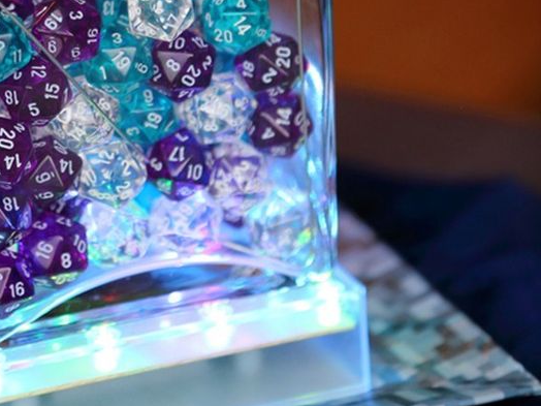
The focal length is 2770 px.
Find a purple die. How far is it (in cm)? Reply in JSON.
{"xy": [35, 92], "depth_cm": 80.2}
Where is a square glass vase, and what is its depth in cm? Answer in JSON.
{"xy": [85, 150], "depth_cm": 81.3}
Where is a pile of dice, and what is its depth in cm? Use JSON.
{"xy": [97, 99], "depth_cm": 81.5}
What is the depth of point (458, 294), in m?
0.930
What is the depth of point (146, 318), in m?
0.840
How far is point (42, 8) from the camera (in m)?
0.800
